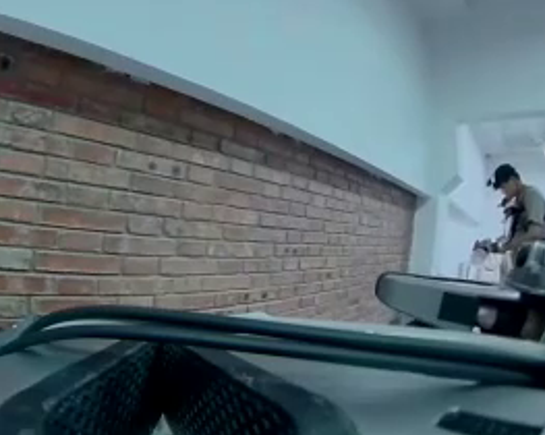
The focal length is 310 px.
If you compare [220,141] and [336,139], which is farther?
[336,139]

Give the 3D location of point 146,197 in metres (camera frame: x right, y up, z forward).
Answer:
(-0.349, 0.052, 0.827)

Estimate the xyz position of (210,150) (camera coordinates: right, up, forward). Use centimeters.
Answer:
(-19.6, 22.0, 100.0)

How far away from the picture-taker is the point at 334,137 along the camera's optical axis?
1352mm

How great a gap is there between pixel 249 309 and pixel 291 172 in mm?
581

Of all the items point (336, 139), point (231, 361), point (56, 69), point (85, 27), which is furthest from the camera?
point (336, 139)

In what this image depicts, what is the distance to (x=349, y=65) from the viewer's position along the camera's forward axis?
147.3cm

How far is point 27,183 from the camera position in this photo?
566mm

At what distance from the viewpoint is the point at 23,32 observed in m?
0.443

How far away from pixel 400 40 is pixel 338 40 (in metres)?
1.105

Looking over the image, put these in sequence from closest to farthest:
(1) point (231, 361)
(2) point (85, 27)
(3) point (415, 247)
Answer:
(1) point (231, 361), (2) point (85, 27), (3) point (415, 247)

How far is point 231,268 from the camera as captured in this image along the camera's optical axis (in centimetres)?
112.0

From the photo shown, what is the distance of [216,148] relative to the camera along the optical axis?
1021mm

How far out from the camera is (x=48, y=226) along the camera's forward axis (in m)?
0.617

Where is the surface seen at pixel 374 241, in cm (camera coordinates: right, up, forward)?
(65.8, -15.7, 213.4)

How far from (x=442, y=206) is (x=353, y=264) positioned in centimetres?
142.5

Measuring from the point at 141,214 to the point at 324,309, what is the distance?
1.176m

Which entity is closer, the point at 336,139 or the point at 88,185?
the point at 88,185

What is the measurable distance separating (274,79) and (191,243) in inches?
24.15

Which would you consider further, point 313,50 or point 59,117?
point 313,50

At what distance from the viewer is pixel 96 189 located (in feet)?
2.319

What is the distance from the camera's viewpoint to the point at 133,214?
80.0 cm

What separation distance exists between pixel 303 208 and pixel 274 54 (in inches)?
26.61
